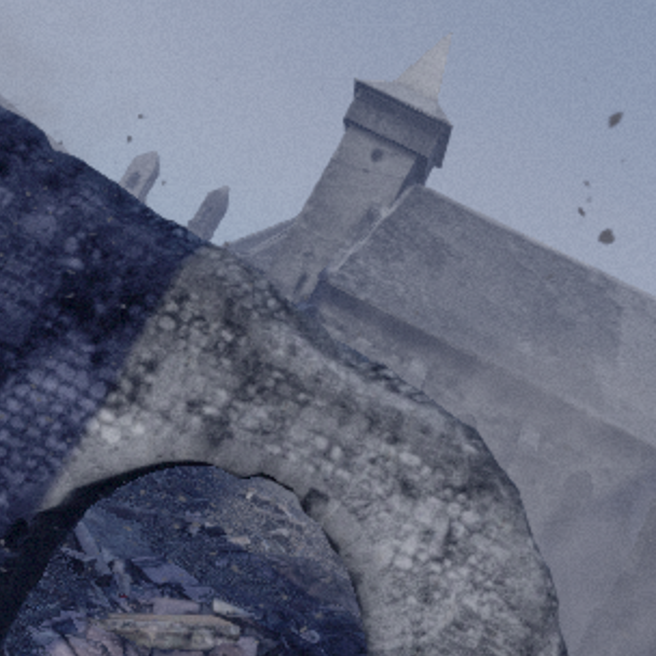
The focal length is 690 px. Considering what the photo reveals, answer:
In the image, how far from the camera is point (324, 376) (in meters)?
5.36

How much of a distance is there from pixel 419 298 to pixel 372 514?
19.8m

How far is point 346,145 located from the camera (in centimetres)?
2763

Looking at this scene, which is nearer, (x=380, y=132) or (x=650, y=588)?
(x=650, y=588)

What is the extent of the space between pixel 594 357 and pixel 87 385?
22.1 meters

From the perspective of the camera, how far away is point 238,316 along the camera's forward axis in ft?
18.3

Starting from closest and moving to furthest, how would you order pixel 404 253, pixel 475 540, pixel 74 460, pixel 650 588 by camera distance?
pixel 475 540 → pixel 74 460 → pixel 650 588 → pixel 404 253

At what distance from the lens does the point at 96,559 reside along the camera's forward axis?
9.61 metres

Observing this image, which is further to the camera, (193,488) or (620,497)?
(620,497)

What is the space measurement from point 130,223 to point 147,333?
3.12 feet

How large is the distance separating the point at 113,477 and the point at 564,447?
65.6 feet

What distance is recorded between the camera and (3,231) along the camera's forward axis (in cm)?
597

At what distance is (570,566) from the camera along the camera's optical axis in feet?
73.3

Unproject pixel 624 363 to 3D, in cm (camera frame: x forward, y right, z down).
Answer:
(2454, 1105, 128)

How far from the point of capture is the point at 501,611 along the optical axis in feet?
15.8

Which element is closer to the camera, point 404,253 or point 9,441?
point 9,441

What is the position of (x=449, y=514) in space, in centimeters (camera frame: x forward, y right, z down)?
(503, 91, 134)

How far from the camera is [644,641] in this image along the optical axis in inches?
566

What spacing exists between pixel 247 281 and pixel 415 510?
2261 millimetres

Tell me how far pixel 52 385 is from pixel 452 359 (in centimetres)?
1905

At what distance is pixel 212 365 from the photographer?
5516mm

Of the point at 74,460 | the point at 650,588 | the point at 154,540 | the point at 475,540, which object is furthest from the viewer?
the point at 650,588

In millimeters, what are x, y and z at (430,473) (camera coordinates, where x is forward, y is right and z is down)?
(5093, 781, 1055)
